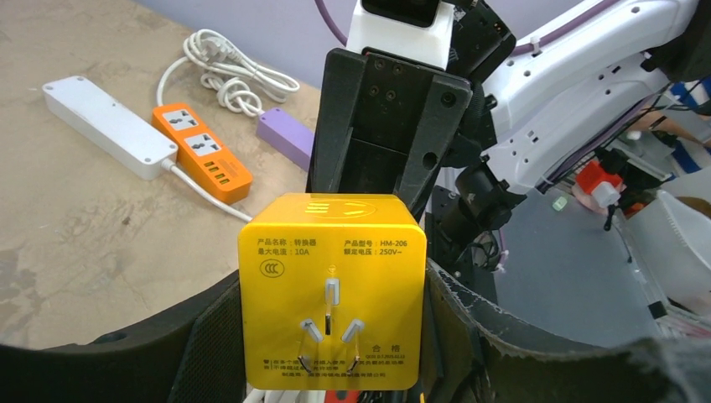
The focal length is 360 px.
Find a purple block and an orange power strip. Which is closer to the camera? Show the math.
Purple block: at (286, 139), depth ≈ 53.6 cm
Orange power strip: at (202, 151), depth ≈ 45.2 cm
Depths: 45.2 < 53.6
Answer: orange power strip
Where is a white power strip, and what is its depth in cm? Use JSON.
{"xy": [101, 126], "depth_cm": 41.2}
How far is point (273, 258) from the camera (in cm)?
11.3
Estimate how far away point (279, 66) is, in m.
0.742
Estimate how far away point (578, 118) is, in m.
0.400
